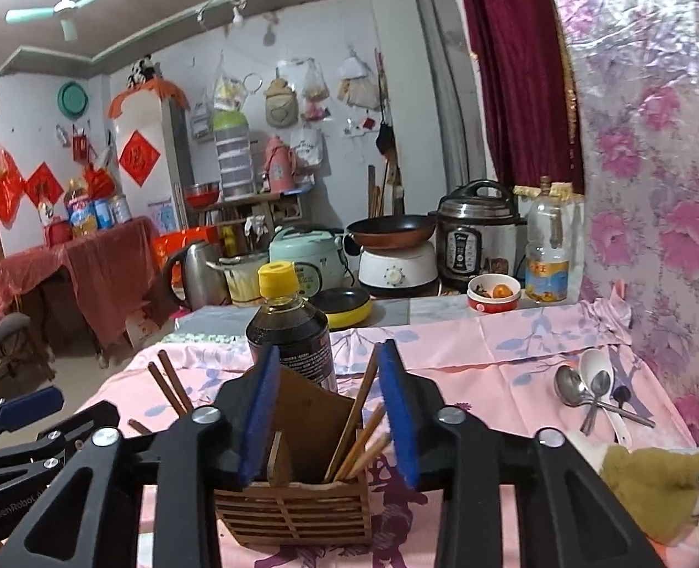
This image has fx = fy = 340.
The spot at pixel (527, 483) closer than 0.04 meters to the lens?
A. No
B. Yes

A

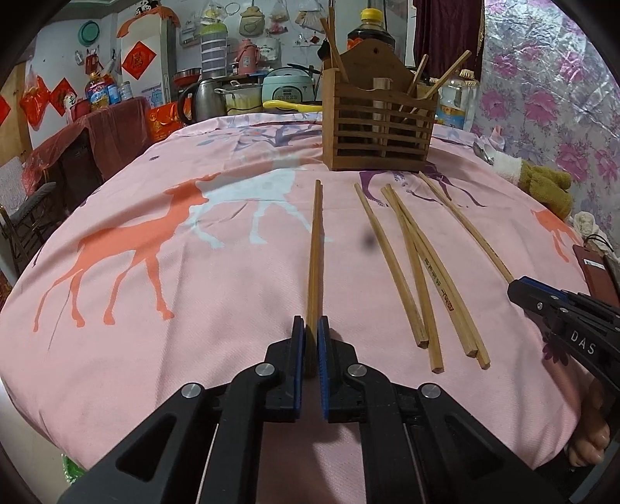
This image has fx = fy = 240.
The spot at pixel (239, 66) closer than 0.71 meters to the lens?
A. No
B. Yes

A

